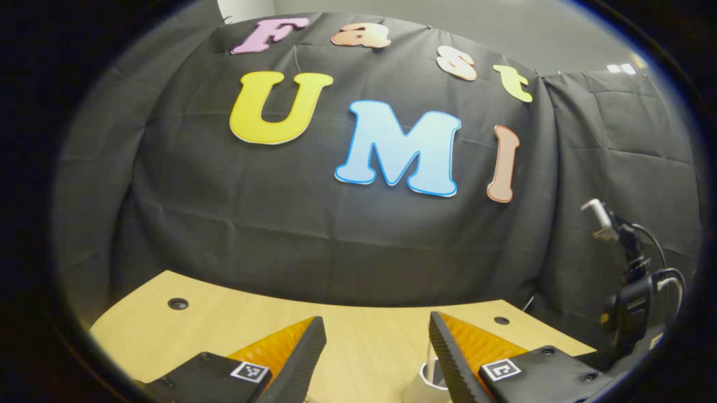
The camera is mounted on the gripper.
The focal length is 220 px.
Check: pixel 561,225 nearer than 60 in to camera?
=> yes
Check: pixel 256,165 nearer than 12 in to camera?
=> no
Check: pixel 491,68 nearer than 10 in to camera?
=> no
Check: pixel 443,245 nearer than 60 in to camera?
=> yes
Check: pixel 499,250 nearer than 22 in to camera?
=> no
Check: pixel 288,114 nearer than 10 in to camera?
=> no
